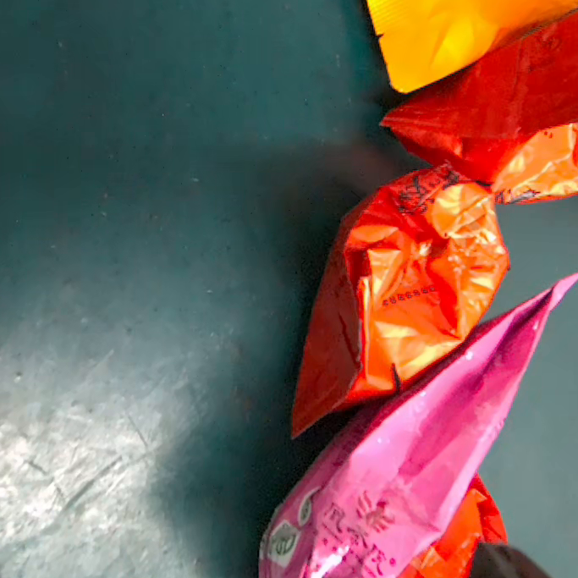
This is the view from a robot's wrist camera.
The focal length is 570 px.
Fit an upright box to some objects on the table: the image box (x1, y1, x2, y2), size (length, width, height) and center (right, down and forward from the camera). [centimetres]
orange foil packet: [292, 166, 509, 436]; [7.4, 3.9, 3.7]; [2.1, 0.0, 16.6] cm

